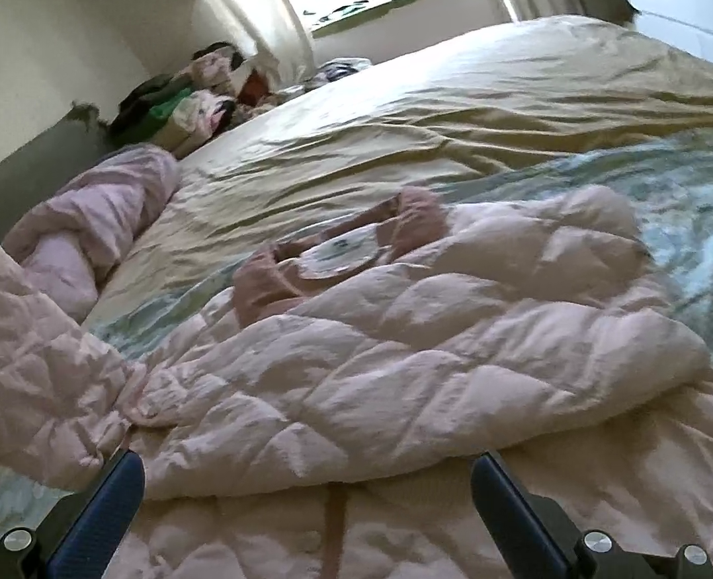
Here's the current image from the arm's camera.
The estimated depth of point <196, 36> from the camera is 2.202 metres.
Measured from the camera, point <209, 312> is 0.443 metres away.
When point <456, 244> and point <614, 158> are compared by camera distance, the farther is point <614, 158>.
